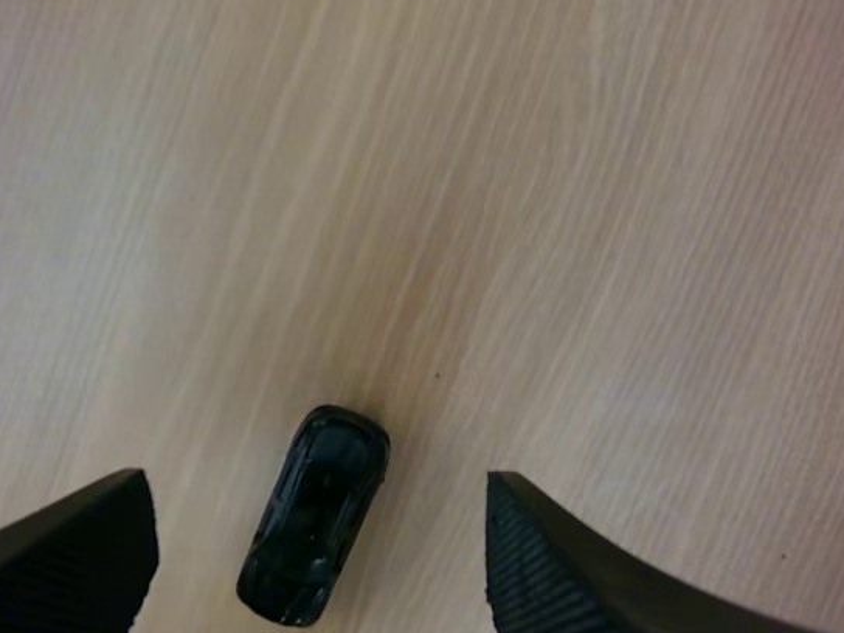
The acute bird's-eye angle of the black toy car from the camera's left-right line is 66°.
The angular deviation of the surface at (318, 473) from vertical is 82°.
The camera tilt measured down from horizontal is 87°.
